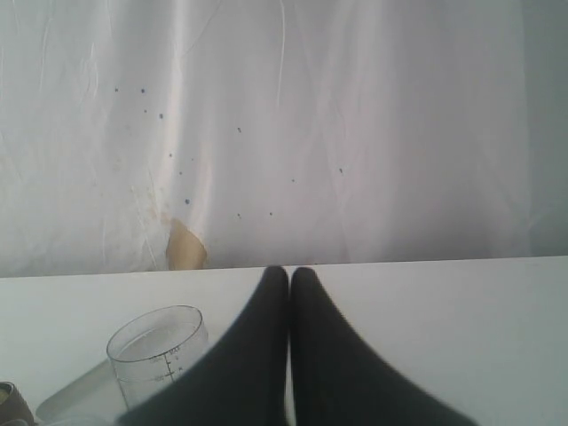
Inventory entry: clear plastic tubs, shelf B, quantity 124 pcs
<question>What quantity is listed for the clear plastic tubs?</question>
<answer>124 pcs</answer>
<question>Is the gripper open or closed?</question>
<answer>It looks closed.</answer>
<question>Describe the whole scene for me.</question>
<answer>A pale table stands in front of a white, slightly wrinkled sheet dotted with small dark marks. A clear round container and a few other items sit at the left, with a tan object near the table's back edge. Dark gripper fingers reach in from the bottom middle, and the right side of the table looks empty.</answer>
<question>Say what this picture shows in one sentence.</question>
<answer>Dark gripper fingers point over a white table with a clear container and a few other items on its left side, in front of a white sheet.</answer>
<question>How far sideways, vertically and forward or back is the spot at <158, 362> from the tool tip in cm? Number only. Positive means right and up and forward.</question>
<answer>[-11.6, -21.9, +23.3]</answer>
